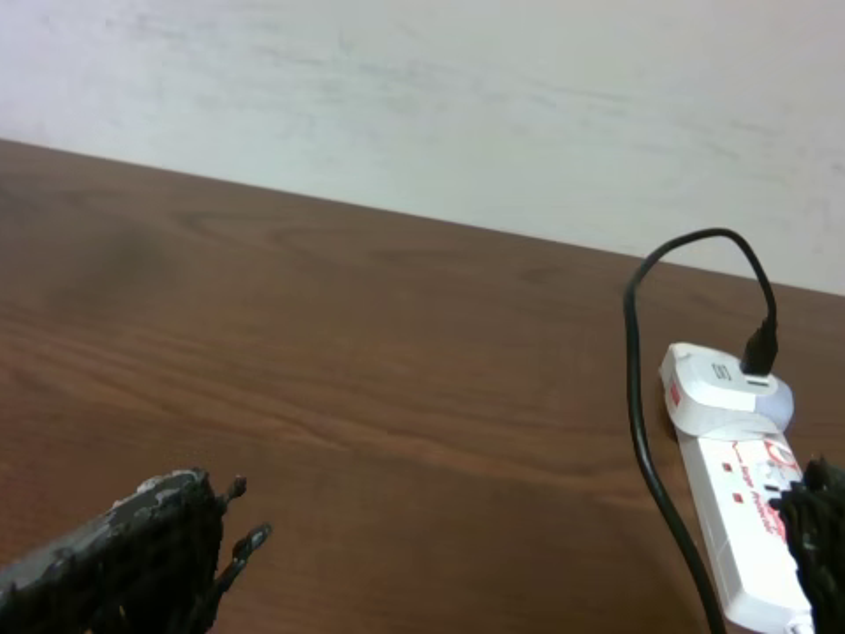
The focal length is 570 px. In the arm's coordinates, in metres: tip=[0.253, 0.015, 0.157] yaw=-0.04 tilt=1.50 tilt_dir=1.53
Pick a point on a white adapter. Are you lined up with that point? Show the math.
White adapter: at (729, 407)
Where the gripper would land if lowered straight down: below the image
Offset right in the image ≈ 0.156 m
Offset up in the image ≈ 0.210 m
Image right, in the arm's axes = (cos(yaw), sin(yaw)) = (cos(-0.04), sin(-0.04)) = (0.999, -0.040)
Image up, in the arm's axes = (-sin(yaw), cos(yaw)) = (0.040, 0.999)
Move = offset right × image right + offset up × image up = 0.156 × (0.999, -0.040) + 0.210 × (0.040, 0.999) = (0.164, 0.204) m
Target = tip + move = (0.253, 0.015) + (0.164, 0.204) = (0.417, 0.219) m
Length of the move = √(0.164² + 0.204²) = 0.262 m
Lined up (within 0.02 m)? 0.262 ≥ 0.02, so no
